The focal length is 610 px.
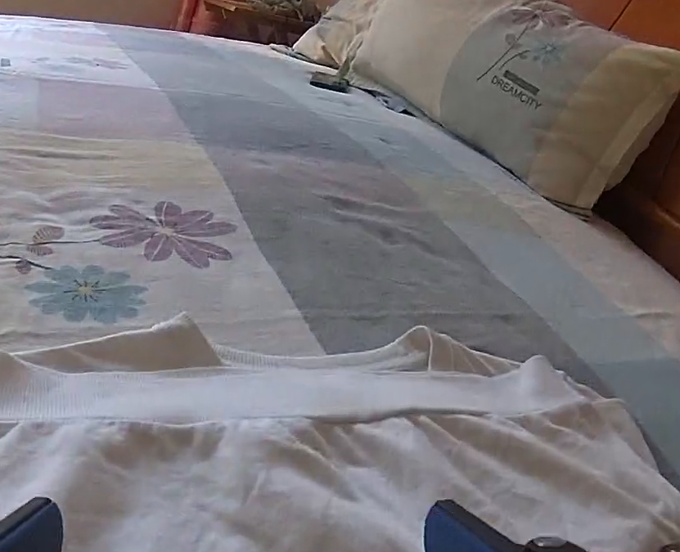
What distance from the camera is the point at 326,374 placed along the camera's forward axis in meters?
0.323

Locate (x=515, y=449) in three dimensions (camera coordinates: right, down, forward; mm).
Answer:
(97, 89, 310)

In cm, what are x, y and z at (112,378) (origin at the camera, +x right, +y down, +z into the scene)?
(-10.7, 4.7, 27.1)

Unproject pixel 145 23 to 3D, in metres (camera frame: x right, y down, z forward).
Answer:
(-0.750, -1.061, 2.267)

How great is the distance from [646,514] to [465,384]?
0.135 m

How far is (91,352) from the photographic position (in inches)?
11.17

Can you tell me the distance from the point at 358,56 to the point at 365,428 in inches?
45.18

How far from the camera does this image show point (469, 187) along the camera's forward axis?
0.807 m

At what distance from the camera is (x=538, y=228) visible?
0.759m

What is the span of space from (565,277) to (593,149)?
1.141 feet

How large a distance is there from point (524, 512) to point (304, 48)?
152.6cm

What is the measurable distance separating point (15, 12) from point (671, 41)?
2.195 metres

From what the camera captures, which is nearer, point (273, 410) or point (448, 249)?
point (273, 410)

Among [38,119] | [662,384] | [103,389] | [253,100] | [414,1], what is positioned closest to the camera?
[103,389]

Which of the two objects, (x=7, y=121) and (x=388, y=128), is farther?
(x=388, y=128)

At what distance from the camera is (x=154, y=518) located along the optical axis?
0.670 ft

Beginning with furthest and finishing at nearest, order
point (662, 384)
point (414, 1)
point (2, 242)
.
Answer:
point (414, 1) > point (662, 384) > point (2, 242)

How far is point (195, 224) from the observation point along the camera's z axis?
45.9 cm

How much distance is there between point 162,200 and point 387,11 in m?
0.897

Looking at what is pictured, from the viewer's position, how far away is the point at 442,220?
649 mm

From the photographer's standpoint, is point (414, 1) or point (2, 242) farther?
point (414, 1)

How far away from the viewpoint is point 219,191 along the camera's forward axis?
51.9 cm

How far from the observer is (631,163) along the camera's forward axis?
3.005 ft
